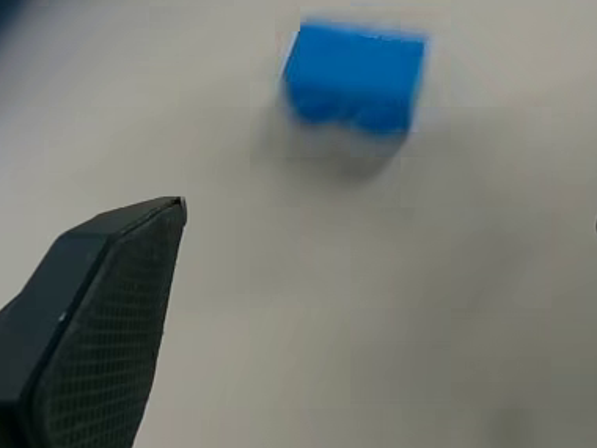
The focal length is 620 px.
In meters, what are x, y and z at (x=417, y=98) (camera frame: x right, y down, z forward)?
(0.031, -0.033, 0.161)

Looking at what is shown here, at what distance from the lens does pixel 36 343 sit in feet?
0.21

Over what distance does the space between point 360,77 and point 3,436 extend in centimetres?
11.1

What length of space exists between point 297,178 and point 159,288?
75 mm

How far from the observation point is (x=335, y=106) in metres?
0.15

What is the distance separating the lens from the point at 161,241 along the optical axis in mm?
90

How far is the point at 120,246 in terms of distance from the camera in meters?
0.07

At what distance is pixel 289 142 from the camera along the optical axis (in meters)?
0.16

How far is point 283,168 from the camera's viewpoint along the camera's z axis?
0.16 metres

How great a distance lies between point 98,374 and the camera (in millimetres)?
70

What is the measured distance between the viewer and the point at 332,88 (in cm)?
15.0

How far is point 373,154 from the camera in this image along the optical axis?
6.19 inches

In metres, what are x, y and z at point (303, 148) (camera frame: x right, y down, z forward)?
(0.002, -0.020, 0.162)

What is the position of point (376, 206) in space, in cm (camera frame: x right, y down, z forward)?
(1.9, -0.4, 14.9)
